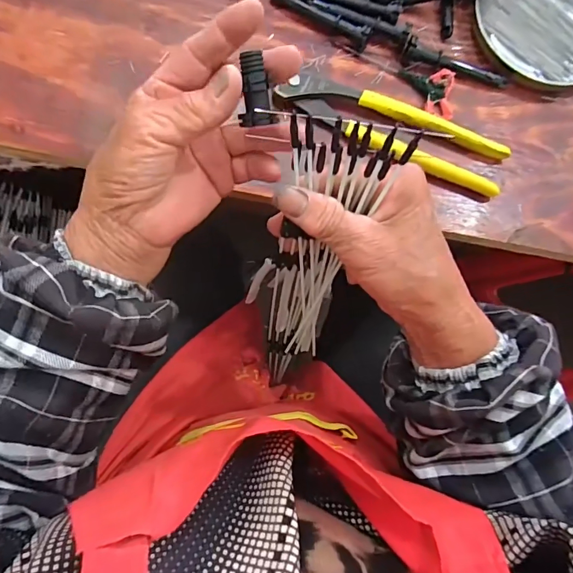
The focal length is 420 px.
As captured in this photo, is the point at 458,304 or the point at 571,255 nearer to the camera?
the point at 458,304

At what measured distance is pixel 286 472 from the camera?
8.02 inches

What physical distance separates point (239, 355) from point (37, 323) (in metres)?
0.30

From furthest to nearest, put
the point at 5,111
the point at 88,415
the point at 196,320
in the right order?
the point at 196,320
the point at 5,111
the point at 88,415

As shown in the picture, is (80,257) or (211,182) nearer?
(80,257)

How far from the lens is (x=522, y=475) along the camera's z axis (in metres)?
0.25

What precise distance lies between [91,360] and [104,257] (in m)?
0.06

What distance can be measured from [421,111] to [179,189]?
0.718 ft

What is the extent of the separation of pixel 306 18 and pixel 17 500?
0.41m

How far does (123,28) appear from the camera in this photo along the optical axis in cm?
35.3

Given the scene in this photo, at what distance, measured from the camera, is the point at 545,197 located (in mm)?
364

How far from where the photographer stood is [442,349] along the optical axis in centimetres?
25.4

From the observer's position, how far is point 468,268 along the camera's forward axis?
3.330ft

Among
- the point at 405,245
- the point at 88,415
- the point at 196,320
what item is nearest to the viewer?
the point at 405,245

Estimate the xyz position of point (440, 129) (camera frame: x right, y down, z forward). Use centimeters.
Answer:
(12.9, -13.2, 35.3)

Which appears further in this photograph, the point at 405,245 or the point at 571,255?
the point at 571,255

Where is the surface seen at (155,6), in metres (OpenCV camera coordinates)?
(-0.113, -0.240, 0.360)

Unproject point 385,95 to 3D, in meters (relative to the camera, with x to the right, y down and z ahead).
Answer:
(0.082, -0.158, 0.349)

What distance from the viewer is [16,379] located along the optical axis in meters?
0.23

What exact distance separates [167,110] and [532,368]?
0.787 ft

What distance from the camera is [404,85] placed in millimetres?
367

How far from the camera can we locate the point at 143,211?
0.790 feet

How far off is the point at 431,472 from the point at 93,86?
0.39m
